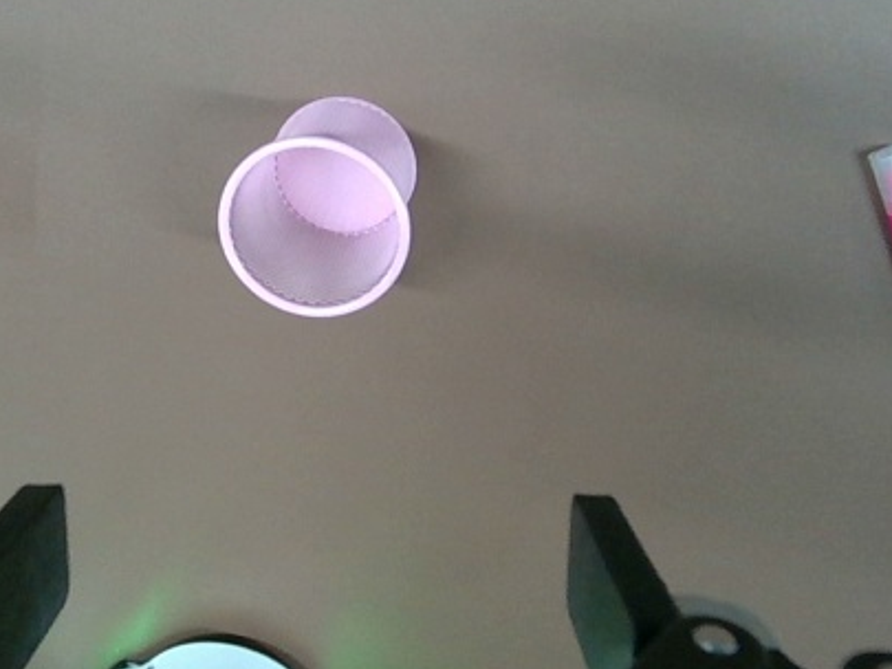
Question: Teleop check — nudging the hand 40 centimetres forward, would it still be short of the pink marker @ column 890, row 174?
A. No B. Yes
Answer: A.

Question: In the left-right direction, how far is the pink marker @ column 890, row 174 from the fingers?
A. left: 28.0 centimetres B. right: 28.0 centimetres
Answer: B.

